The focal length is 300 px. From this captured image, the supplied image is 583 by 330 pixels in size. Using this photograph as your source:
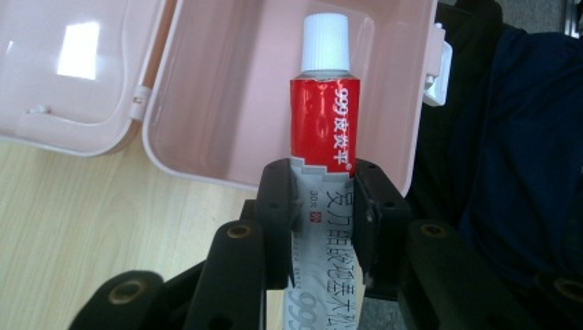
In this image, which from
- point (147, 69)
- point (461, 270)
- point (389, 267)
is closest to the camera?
point (461, 270)

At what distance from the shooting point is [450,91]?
37.9cm

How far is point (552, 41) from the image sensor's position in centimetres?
37.0

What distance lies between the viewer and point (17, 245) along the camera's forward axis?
267 millimetres

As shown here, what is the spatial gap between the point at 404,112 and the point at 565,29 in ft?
4.372

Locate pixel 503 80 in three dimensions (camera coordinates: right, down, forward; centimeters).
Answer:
(26.0, -10.4, 36.2)

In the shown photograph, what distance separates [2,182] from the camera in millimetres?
271

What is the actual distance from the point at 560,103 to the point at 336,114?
385 millimetres

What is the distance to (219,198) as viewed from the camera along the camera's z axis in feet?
0.953

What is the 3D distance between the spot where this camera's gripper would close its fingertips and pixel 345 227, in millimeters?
22

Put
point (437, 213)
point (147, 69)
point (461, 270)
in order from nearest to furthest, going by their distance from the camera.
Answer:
point (461, 270) → point (147, 69) → point (437, 213)

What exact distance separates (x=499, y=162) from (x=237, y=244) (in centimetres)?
37.6

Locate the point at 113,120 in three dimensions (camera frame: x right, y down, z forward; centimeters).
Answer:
(-11.3, -2.8, 18.8)

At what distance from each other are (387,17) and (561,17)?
121.3 cm

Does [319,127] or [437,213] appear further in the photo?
[437,213]

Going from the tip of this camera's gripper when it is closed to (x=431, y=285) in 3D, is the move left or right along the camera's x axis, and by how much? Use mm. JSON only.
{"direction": "right", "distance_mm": 18}

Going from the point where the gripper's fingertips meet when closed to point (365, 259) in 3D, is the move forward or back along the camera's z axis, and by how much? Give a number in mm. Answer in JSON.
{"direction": "back", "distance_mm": 30}

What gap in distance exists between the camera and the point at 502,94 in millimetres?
356

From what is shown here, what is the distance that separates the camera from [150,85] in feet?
0.572

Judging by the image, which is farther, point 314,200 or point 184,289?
point 314,200

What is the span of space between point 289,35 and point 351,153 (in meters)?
0.255

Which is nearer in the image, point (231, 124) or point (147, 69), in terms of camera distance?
point (147, 69)

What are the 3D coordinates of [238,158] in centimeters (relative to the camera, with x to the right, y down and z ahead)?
(-5.3, -0.6, 29.6)

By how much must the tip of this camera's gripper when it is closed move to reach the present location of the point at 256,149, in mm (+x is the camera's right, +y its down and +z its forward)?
(-45, -24, 185)

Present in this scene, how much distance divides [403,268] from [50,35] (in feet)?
0.919

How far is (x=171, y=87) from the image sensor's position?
187 mm

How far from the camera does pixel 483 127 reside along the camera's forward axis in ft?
1.155
